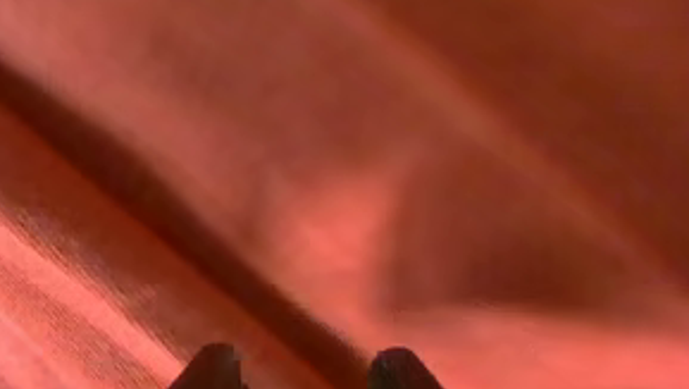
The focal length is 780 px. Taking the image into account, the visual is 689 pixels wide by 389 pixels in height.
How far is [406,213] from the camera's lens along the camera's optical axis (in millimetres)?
109

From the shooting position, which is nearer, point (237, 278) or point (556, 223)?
point (556, 223)

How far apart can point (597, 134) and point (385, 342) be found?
0.142 ft

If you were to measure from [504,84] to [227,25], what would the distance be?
4.0cm

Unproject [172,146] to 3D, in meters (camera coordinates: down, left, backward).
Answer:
(-0.008, 0.027, -0.119)

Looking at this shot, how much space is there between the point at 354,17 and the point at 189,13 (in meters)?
0.026

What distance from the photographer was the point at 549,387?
110 millimetres

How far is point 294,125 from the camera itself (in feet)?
0.365

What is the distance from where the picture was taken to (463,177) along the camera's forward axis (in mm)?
105

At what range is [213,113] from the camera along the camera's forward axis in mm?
115

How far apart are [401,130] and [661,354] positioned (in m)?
0.043

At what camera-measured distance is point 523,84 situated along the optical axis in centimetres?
9.8

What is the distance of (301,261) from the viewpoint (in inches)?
4.64

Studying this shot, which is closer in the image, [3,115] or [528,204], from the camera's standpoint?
[528,204]

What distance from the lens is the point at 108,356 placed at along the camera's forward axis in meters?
0.133

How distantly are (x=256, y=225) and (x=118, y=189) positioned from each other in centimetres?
2.5

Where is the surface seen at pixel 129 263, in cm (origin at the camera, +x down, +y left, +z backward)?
(1.1, 3.5, -12.7)

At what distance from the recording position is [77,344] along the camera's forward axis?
0.136 m

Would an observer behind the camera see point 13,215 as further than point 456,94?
Yes

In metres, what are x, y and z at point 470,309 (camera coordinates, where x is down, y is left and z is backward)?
(0.015, -0.017, -0.110)
